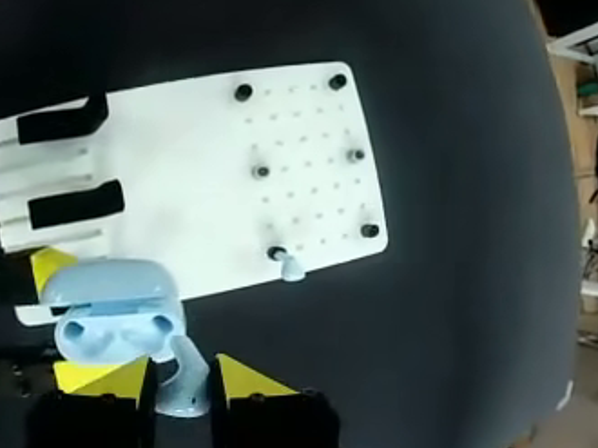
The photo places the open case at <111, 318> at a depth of 12.6 cm.
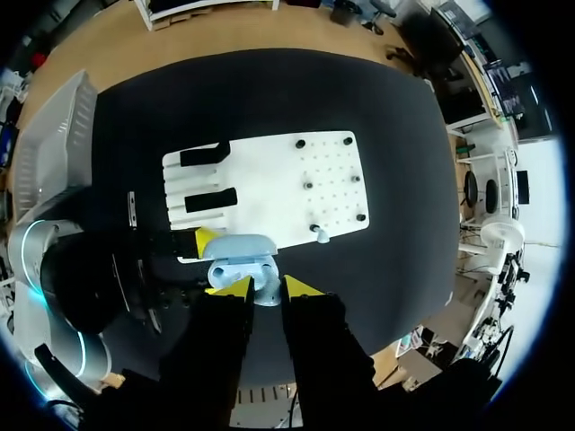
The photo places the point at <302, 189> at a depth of 26.5 cm.
